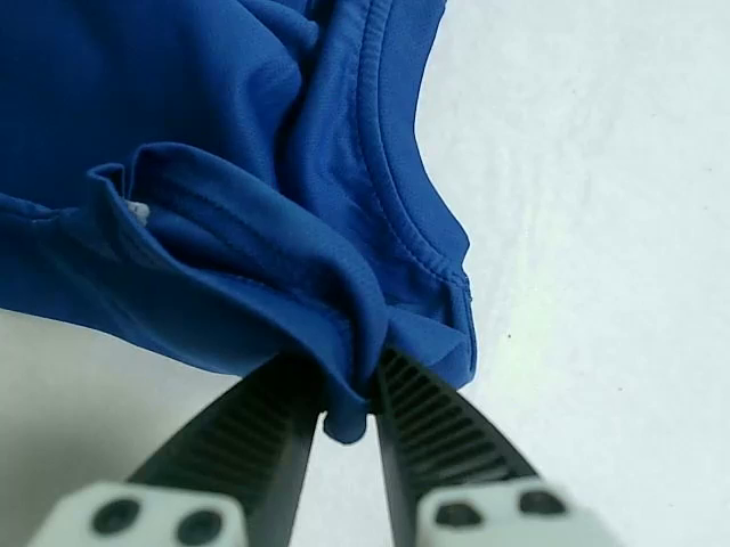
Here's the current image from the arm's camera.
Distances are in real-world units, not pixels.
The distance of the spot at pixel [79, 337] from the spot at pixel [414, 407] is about 137 millimetres.
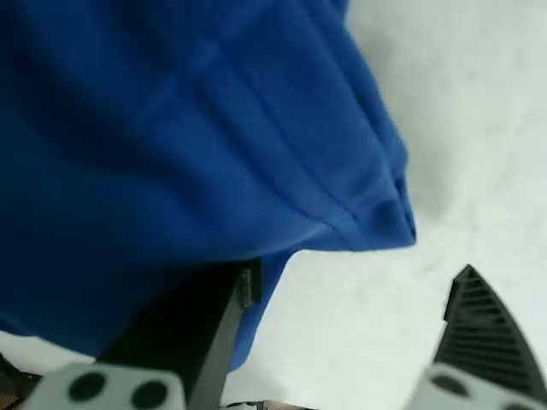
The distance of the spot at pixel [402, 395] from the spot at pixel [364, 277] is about 122 millimetres.
